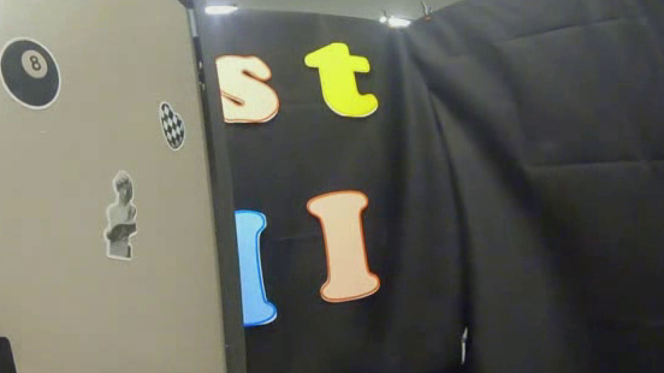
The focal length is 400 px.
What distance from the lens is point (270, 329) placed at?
82.8cm

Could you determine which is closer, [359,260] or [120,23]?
[120,23]

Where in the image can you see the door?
(7, 209)

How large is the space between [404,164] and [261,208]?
415 millimetres

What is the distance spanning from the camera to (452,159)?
100.3 centimetres

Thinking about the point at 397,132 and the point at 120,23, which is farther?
the point at 397,132

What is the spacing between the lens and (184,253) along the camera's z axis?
0.29 meters

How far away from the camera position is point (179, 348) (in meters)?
0.26

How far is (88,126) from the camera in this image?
0.19 m

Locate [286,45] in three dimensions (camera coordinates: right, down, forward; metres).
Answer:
(-0.093, -0.458, 1.043)

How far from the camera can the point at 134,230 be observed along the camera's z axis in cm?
22.0

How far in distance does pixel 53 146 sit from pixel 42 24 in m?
0.09

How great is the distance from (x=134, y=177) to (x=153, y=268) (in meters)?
0.07

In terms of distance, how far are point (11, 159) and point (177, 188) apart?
17.2 cm

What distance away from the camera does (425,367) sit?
0.88 metres

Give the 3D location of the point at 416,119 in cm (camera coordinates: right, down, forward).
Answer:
(25.1, -21.4, 106.9)

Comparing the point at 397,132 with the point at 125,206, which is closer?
the point at 125,206

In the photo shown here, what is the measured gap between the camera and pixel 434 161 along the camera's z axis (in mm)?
1025
